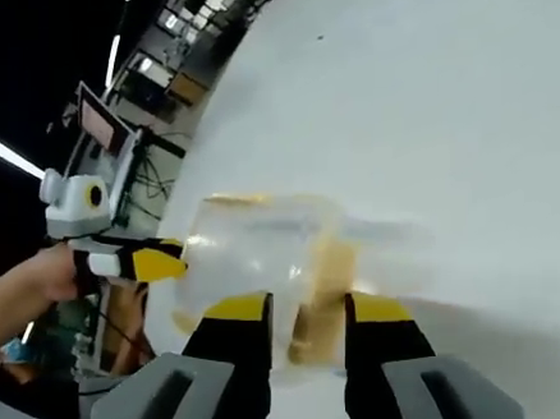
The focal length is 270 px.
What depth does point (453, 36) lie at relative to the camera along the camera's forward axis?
0.172 metres

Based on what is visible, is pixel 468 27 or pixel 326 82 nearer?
pixel 468 27

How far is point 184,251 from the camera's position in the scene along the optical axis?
0.233 m

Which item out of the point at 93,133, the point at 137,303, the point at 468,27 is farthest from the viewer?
the point at 93,133

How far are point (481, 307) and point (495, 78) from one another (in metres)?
0.160

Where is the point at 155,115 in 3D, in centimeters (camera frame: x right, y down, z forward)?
(-274.4, -193.4, 517.3)

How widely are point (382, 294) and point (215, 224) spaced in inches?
5.23

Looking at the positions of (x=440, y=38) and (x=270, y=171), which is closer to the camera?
(x=440, y=38)

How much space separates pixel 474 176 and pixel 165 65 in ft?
20.163

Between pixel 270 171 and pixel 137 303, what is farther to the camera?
pixel 137 303

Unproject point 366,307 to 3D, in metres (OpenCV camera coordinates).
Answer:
(0.032, 0.039, 0.096)

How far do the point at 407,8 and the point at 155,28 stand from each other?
627.3 cm

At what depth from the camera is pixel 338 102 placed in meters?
0.272

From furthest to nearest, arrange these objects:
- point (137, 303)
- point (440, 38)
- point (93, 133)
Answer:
point (93, 133), point (137, 303), point (440, 38)

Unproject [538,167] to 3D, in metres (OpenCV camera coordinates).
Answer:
(0.149, -0.018, 0.102)

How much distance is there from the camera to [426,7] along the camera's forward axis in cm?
20.7

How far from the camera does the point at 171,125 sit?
16.574 feet

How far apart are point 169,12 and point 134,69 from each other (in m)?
1.460

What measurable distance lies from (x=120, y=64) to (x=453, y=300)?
21.785ft

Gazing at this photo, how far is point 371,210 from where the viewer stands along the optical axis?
19.6cm

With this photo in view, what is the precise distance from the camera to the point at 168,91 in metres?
4.789

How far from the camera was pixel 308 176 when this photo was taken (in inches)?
10.51

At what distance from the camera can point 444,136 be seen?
162 millimetres
